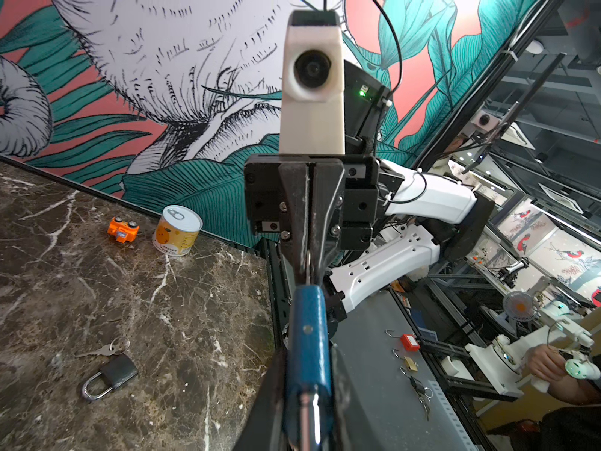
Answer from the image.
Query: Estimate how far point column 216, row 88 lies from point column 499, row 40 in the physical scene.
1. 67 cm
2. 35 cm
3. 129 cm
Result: 1. 67 cm
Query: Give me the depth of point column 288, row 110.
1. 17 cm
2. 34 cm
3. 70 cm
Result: 1. 17 cm
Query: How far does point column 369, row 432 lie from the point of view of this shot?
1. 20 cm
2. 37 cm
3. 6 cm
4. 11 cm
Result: 3. 6 cm
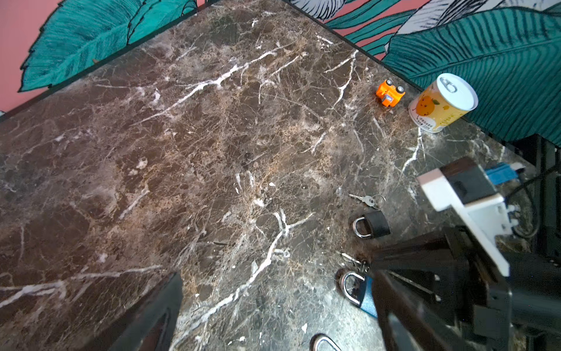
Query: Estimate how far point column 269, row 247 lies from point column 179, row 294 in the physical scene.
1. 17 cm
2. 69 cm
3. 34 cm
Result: 1. 17 cm
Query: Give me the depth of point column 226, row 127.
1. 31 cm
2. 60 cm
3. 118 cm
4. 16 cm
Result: 1. 31 cm
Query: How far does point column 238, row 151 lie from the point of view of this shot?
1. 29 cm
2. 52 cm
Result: 1. 29 cm
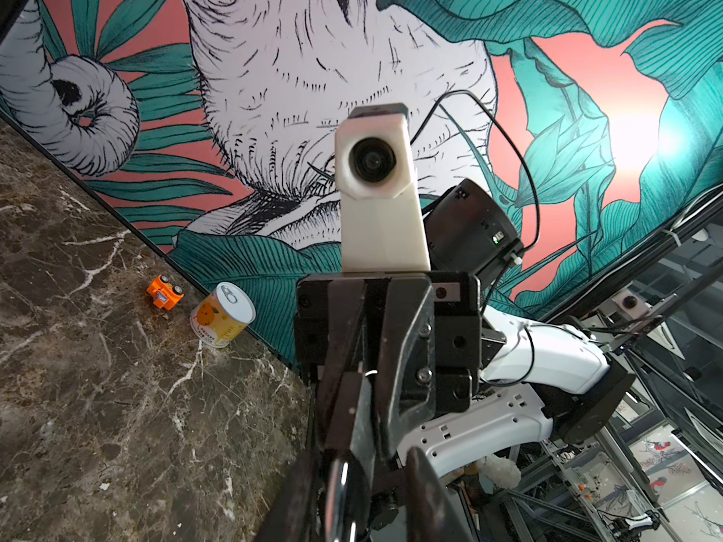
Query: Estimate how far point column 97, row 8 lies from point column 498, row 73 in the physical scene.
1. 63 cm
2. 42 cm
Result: 1. 63 cm
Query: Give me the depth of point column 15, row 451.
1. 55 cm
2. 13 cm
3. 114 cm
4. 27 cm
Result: 4. 27 cm
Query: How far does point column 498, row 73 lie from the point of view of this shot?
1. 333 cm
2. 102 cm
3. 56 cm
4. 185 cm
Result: 3. 56 cm
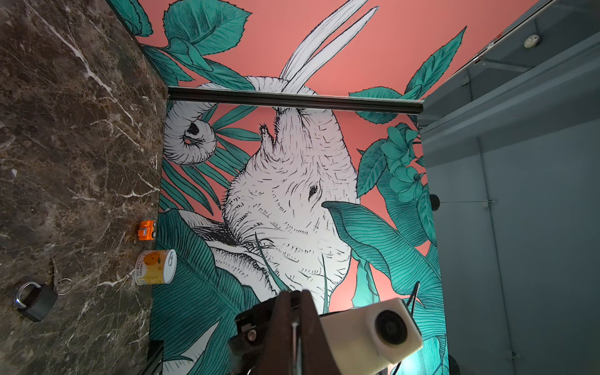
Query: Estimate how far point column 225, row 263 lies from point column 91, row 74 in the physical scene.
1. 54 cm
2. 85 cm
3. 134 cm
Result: 1. 54 cm
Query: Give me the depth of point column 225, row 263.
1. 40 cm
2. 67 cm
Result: 2. 67 cm
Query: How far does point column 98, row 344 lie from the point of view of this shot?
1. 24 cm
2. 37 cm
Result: 2. 37 cm
